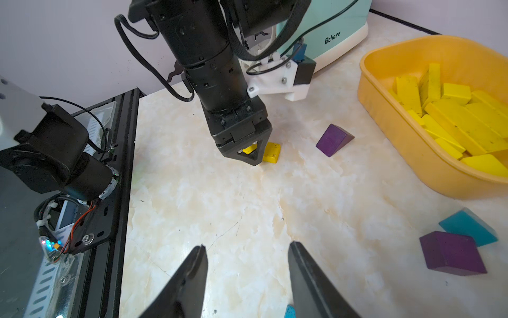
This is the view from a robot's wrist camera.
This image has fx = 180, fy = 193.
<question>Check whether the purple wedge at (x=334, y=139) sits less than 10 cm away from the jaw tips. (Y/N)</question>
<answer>N</answer>
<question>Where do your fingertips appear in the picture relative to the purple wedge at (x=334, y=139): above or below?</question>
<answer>below</answer>
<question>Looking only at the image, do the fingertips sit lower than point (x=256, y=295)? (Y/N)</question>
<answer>N</answer>
